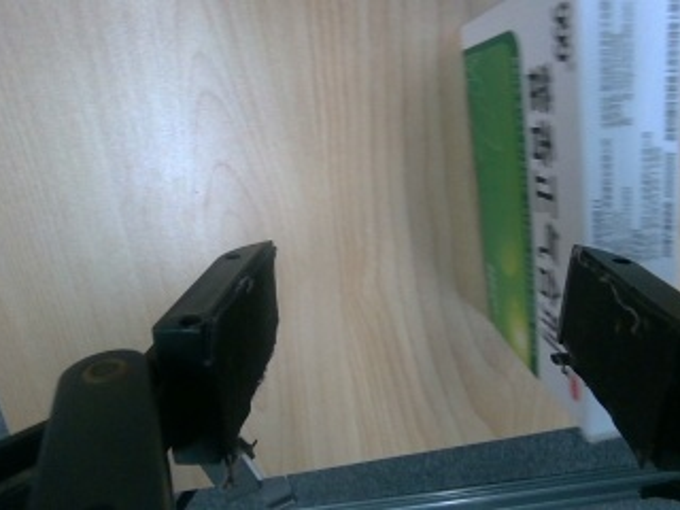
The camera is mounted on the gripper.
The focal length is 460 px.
Looking through the camera, pixel column 413, row 451 is about twenty-five centimetres away.
Relative to the camera, pixel column 179, row 232 sits at a depth of twenty-one centimetres.
Of pixel column 268, row 341 and pixel column 372, row 324, the one nearer the lens is pixel column 268, row 341.
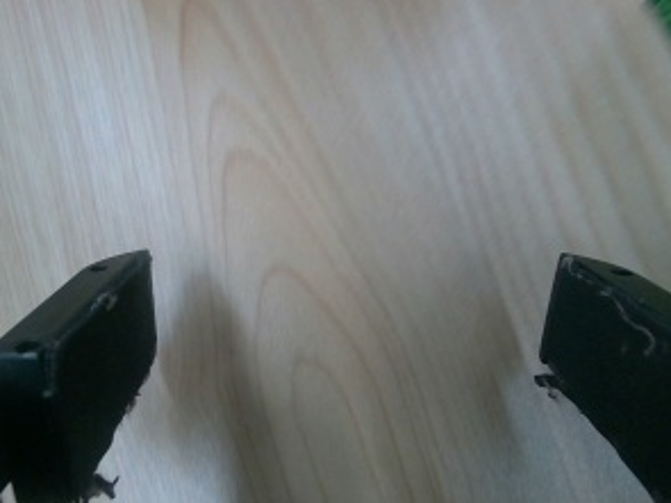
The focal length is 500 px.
Looking through the camera, pixel column 506, row 144 is about twelve centimetres away.
Relative to the camera, pixel column 490, row 71 sits at a depth of thirteen centimetres.
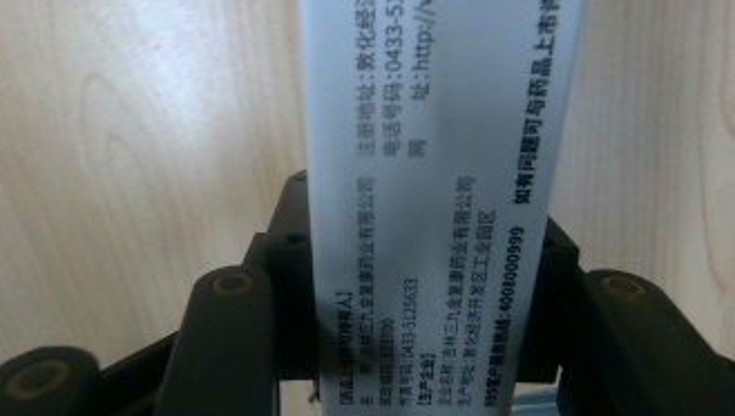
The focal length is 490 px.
Looking through the camera, pixel column 121, row 312 is about twenty centimetres away.
Relative to the camera, pixel column 360, row 262 sits at a depth of seven centimetres.
